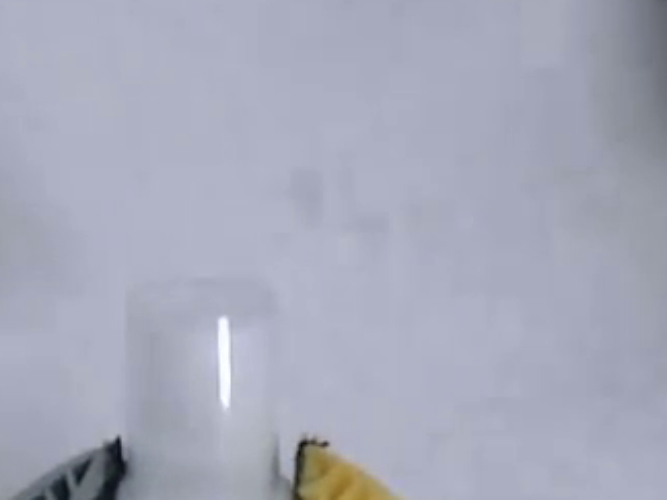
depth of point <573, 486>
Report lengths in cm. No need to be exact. 19
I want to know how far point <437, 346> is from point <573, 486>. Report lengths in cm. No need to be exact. 4
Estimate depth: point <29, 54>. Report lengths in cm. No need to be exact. 16
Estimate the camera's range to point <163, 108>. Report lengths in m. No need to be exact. 0.16
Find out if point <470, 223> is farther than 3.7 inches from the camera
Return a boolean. true
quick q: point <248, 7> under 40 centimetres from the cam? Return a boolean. true
